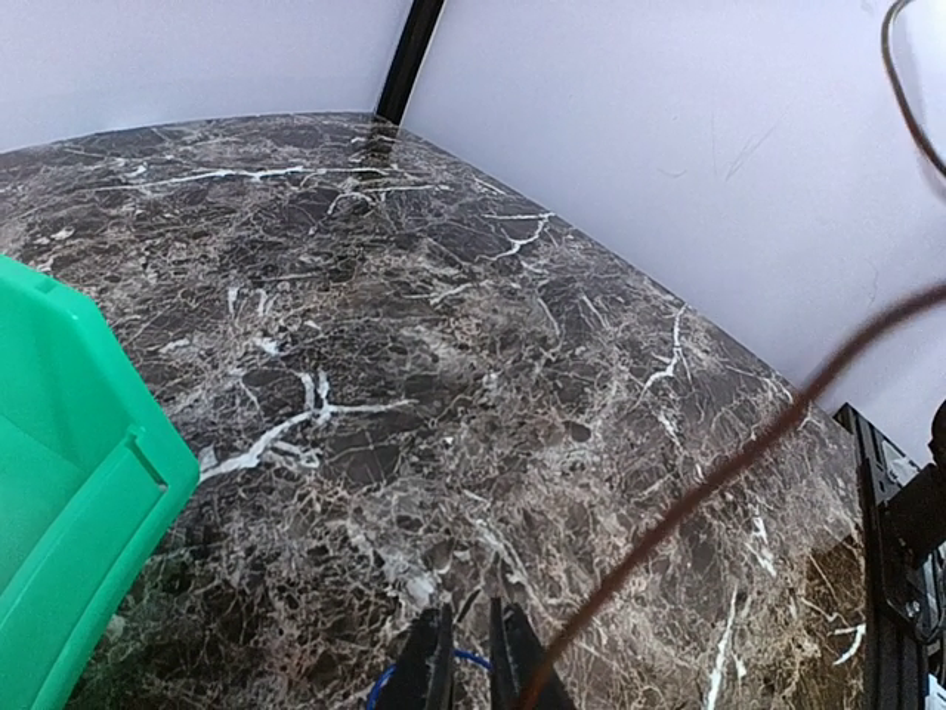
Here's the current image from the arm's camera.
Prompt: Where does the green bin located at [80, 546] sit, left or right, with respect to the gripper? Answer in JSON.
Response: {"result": "left"}

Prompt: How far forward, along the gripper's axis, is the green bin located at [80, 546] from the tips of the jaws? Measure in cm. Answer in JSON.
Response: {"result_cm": 0.8}

